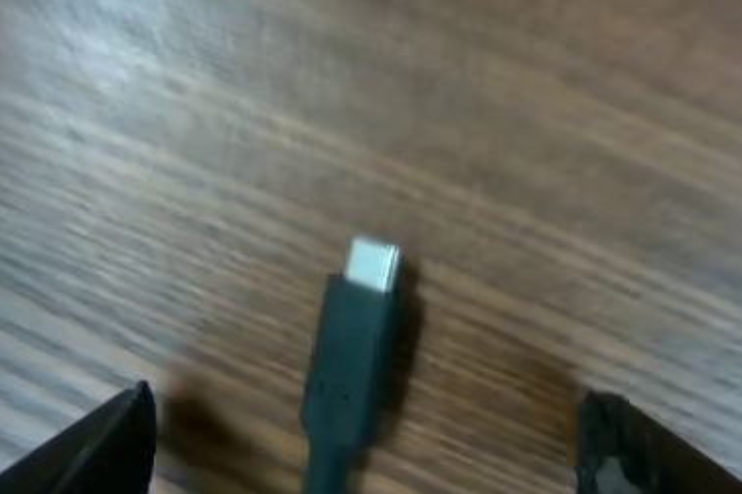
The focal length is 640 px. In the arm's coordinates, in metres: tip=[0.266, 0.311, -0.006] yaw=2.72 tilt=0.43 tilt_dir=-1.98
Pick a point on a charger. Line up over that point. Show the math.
Charger: at (344, 366)
Going straight down, the gripper lands at: (369, 423)
Error right in the picture ≈ -0.003 m
Error up in the picture ≈ 0.010 m
Picture right, in the arm's axes = (cos(yaw), sin(yaw)) = (cos(2.72), sin(2.72)) = (-0.912, 0.409)
Picture up, in the arm's axes = (-sin(yaw), cos(yaw)) = (-0.409, -0.912)
Move = error right · picture right + error up · picture up = -0.003 · (-0.912, 0.409) + 0.010 · (-0.409, -0.912) = (-0.001, -0.010) m
Goal = tip + move = (0.266, 0.311) + (-0.001, -0.010) = (0.265, 0.301) m
Distance to move = √((-0.001)² + (-0.010)²) = 0.010 m
Already lined up (within 0.02 m)? 0.010 < 0.02, so yes
